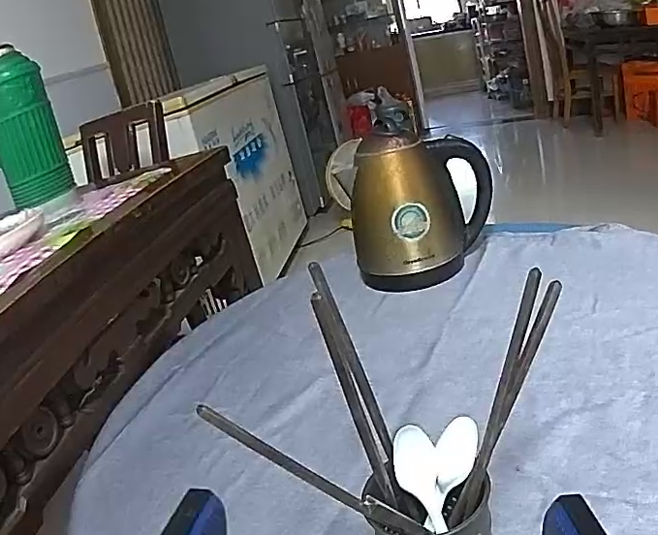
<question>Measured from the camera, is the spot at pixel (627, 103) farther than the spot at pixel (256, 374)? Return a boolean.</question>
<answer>True</answer>
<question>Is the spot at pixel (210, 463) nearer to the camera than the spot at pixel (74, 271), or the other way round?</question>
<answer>spot at pixel (210, 463)</answer>
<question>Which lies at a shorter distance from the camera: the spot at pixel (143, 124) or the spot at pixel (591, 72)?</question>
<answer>spot at pixel (143, 124)</answer>
